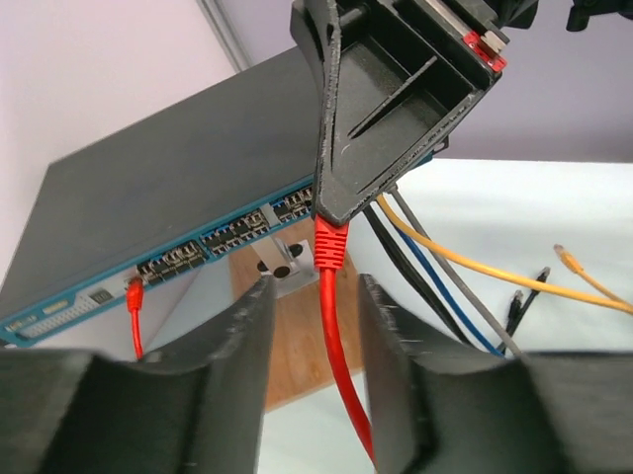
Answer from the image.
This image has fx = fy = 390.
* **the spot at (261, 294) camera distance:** 12 cm
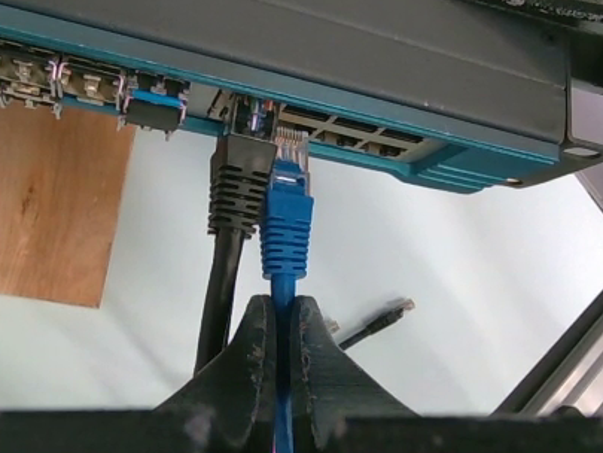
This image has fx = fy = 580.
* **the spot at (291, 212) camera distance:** 14 cm
